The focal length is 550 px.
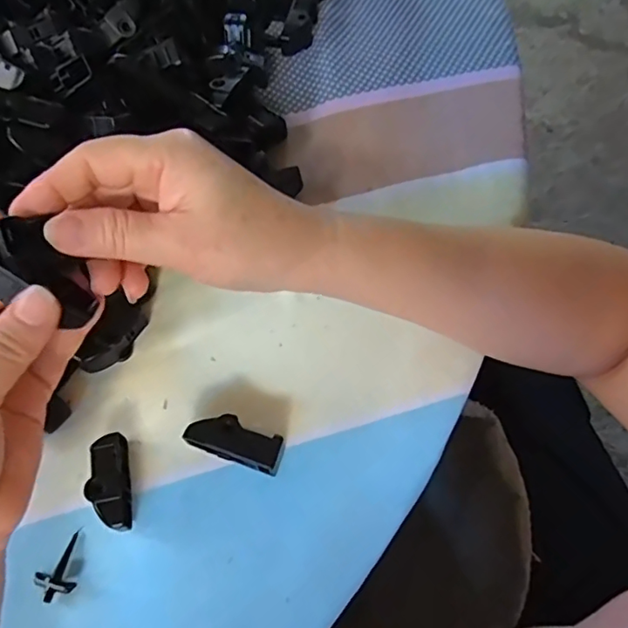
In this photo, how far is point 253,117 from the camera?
14.38 inches

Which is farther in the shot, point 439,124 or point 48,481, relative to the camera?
point 439,124

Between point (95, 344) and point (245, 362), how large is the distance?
0.08 meters

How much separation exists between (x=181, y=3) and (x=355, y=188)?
169mm

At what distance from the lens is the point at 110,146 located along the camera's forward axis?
222mm

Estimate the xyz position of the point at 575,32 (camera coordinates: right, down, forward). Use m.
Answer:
(0.786, -0.846, 1.658)

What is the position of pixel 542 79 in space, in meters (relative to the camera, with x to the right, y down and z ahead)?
(0.640, -0.655, 1.541)

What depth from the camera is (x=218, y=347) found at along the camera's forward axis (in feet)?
1.03

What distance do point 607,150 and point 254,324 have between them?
1439mm

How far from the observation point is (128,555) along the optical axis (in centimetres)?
26.9

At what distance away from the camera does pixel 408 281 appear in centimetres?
25.9

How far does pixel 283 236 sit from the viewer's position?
9.02 inches

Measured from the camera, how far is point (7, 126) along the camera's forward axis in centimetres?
29.4

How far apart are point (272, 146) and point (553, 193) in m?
1.17

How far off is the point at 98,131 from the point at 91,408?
0.505 feet

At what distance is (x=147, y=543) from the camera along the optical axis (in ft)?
0.89

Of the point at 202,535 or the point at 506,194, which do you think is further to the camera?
the point at 506,194

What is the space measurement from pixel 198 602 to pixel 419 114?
322mm

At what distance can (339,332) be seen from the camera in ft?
1.03

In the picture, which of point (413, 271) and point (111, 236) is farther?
point (413, 271)

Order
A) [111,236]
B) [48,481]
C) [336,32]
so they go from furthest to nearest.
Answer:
[336,32], [48,481], [111,236]

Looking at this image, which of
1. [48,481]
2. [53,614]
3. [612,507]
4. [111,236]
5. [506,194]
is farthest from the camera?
[612,507]

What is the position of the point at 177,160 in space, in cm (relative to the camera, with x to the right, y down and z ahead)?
(-5.4, -6.1, 21.9)
